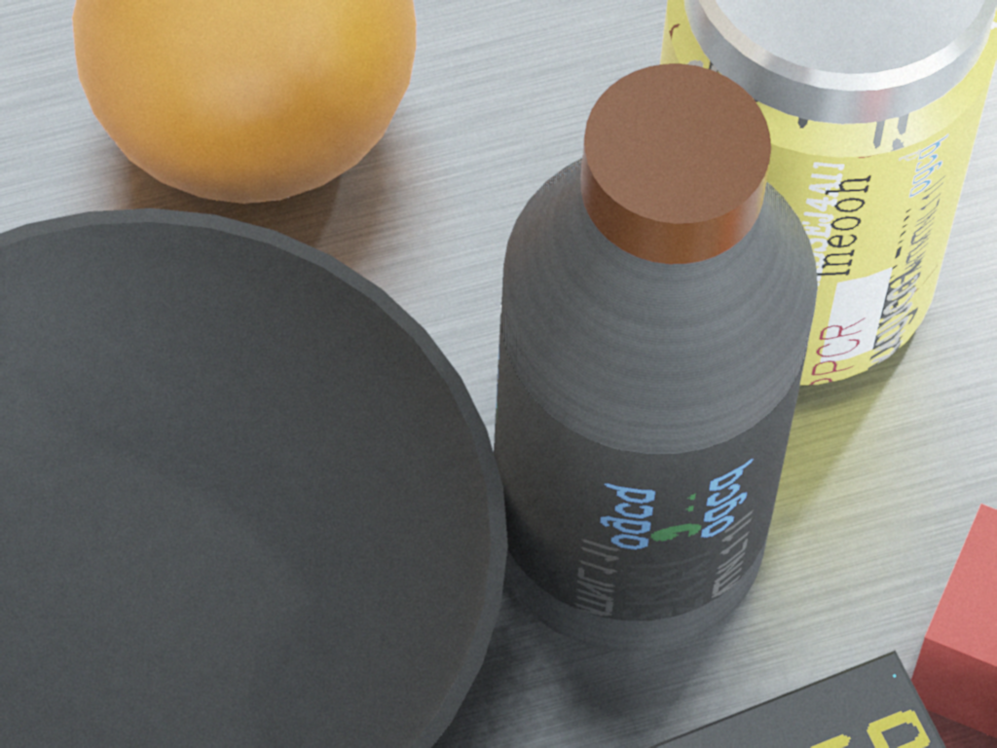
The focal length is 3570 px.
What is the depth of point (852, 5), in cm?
61.9
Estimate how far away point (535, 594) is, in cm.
67.7
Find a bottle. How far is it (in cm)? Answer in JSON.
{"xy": [650, 365], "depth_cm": 59.0}
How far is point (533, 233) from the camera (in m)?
0.601
